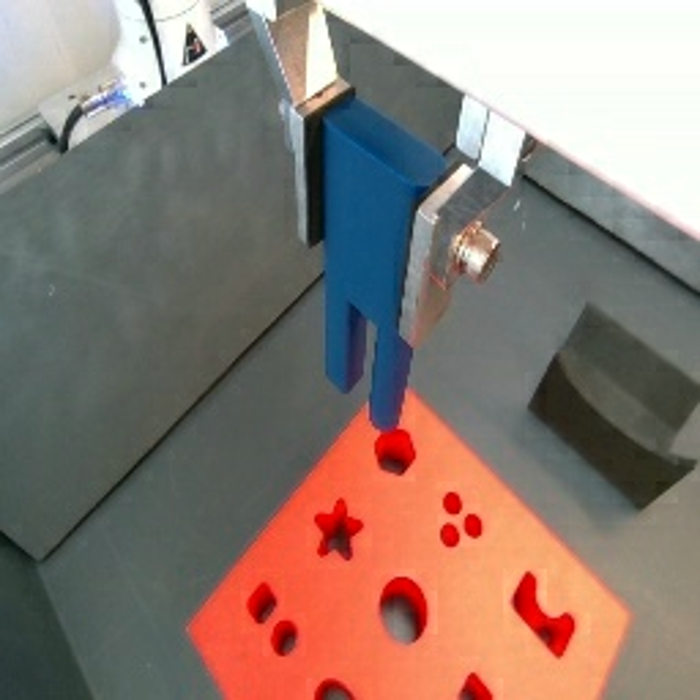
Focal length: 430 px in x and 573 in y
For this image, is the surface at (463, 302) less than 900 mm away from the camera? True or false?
True.
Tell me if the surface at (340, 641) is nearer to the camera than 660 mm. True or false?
True.
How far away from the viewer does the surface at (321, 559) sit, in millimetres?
Roughly 330 mm.
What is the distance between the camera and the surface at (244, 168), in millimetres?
Maybe 441 mm.
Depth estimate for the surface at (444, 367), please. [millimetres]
It's roughly 461 mm from the lens.
